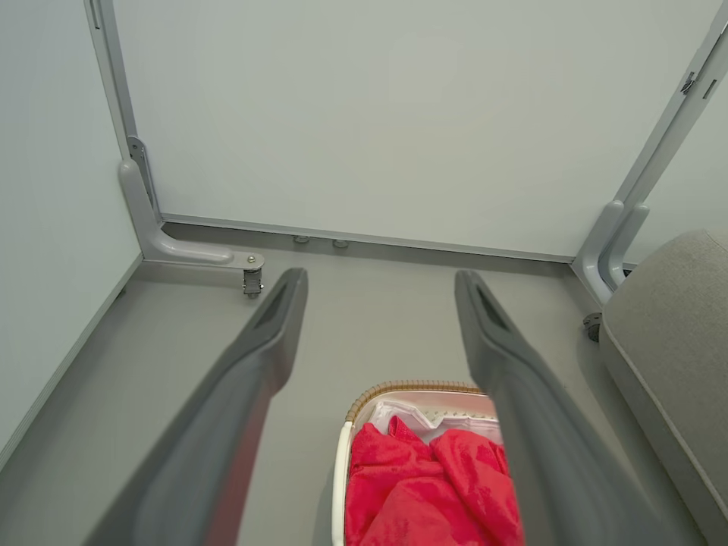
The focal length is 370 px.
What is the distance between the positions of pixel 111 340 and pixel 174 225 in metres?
0.34

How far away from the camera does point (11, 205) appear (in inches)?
15.05

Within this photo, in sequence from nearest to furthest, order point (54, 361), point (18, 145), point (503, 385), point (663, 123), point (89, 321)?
point (503, 385), point (18, 145), point (54, 361), point (89, 321), point (663, 123)

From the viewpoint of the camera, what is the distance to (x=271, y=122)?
68.4 cm

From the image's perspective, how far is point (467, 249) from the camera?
2.837 feet

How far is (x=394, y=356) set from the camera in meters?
0.69

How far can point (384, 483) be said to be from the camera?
0.39m

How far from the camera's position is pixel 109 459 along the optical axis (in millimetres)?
481

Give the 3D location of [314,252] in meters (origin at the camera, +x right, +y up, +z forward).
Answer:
(-0.119, 0.049, 0.898)

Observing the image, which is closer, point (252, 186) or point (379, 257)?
point (252, 186)

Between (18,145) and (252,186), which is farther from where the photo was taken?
(252,186)

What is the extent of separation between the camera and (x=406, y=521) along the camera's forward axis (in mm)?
334

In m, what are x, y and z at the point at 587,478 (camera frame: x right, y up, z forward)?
(0.036, -0.033, 0.056)

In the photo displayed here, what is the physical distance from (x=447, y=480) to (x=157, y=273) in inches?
27.08

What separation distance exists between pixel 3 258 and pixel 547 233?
92.6cm

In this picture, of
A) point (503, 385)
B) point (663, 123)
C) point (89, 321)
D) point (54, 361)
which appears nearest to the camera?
point (503, 385)

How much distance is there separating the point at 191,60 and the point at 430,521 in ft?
2.45

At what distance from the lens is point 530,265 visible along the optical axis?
96.7cm

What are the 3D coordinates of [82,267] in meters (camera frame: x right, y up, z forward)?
(-0.395, 0.008, 0.511)

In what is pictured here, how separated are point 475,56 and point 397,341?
0.52 meters

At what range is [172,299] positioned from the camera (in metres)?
0.72

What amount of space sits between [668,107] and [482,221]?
0.40 metres

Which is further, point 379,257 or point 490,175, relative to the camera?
point 379,257
